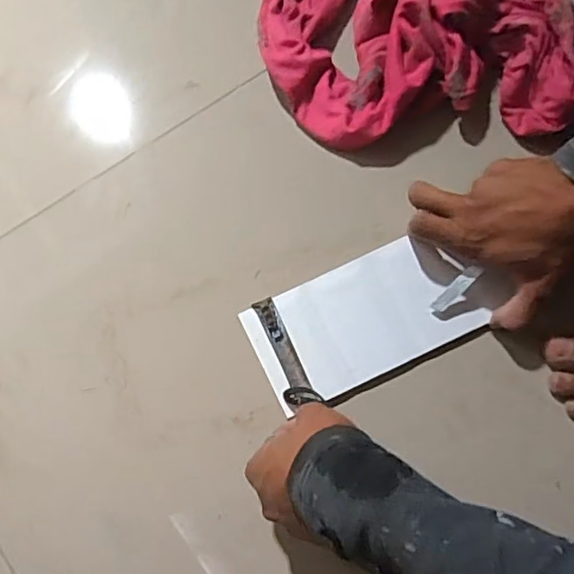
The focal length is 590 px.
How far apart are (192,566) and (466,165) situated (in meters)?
0.42

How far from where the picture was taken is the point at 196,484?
18.45 inches

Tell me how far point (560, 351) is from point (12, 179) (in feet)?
1.66

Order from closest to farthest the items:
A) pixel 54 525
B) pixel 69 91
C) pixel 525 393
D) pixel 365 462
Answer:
pixel 365 462 → pixel 54 525 → pixel 525 393 → pixel 69 91

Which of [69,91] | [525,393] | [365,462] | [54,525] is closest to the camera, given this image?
[365,462]

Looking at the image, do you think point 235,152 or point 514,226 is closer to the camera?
point 514,226

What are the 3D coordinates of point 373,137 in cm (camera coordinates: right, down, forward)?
(7.6, -13.4, 54.5)

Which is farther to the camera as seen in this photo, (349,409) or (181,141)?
(181,141)

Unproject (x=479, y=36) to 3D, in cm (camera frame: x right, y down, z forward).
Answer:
(17.2, -22.6, 55.7)

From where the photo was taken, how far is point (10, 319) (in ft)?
1.62

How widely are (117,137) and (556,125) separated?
1.292ft

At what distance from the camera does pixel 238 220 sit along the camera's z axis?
54.2cm

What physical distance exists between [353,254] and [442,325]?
98 millimetres

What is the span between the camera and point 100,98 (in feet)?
1.82

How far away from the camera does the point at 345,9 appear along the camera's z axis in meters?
0.59

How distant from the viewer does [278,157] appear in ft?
1.84

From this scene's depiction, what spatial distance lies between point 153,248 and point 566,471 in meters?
0.40

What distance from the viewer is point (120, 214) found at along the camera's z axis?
53.3 centimetres

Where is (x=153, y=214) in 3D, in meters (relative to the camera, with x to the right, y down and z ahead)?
(-0.124, -0.066, 0.535)

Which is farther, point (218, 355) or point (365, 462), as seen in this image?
point (218, 355)

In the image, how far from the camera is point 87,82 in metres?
0.56

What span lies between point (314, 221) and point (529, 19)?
0.25m

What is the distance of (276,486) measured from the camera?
387 mm
